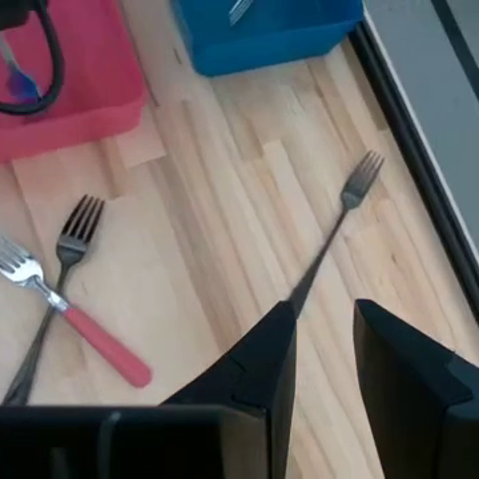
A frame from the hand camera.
(1) Suppose a light puff of air blows the dark metal fork @ (361,180) slightly toward the camera's left. Do the dark metal fork @ (361,180) and the red-handled fork @ (8,257) end up further apart or closer together?
Solution: closer together
(2) If you cut out the red-handled fork @ (8,257) and the dark metal fork @ (361,180) and pasted them in a row keeping their left-to-right order, which would be leftmost, the dark metal fork @ (361,180) or the red-handled fork @ (8,257)?
Solution: the red-handled fork
(3) If y coordinates were measured upward from the bottom edge of the photo, which of the dark metal fork @ (361,180) or the red-handled fork @ (8,257) would have the smaller y?
Solution: the red-handled fork
(4) If rows were numbered upward starting from the bottom edge, which of the red-handled fork @ (8,257) or the dark metal fork @ (361,180) would be in a higher-numbered row?
Solution: the dark metal fork
